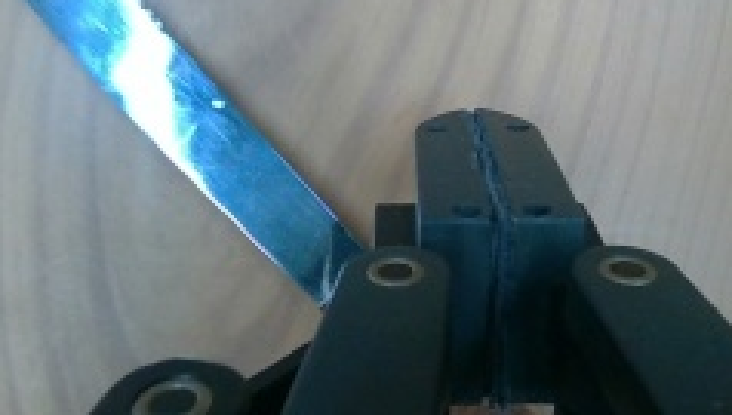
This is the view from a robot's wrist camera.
**Question:** Looking at this photo, what's the depth of the surface at (684, 213) (centimeters)?
**Answer:** 12.0 cm or so.

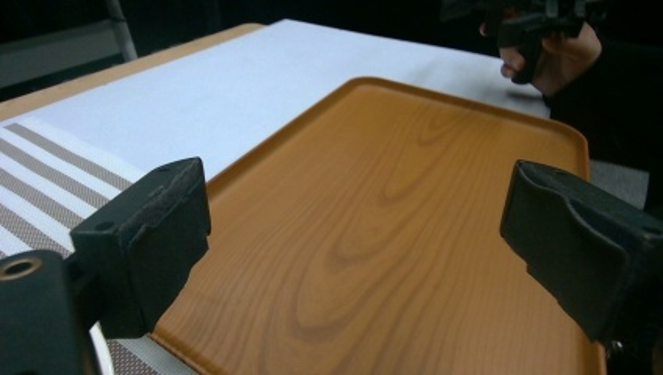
**Question:** Looking at this photo, what's the depth of the surface at (573, 339) (centimeters)?
**Answer:** 18.7 cm or so.

